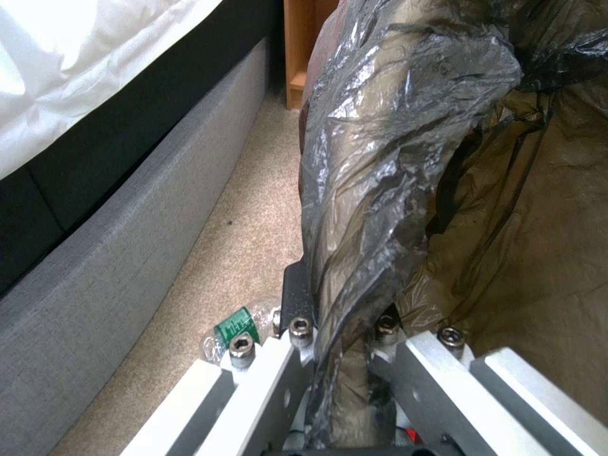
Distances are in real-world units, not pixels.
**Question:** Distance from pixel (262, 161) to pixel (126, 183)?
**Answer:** 38.0 centimetres

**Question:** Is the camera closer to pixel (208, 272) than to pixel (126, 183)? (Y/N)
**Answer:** N

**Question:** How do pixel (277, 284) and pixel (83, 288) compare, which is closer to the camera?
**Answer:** Pixel (83, 288)

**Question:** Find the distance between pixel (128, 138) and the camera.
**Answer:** 46.6 centimetres

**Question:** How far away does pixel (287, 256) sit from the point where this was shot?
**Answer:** 63.0 centimetres

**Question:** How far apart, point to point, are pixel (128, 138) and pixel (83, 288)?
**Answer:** 17.6 centimetres

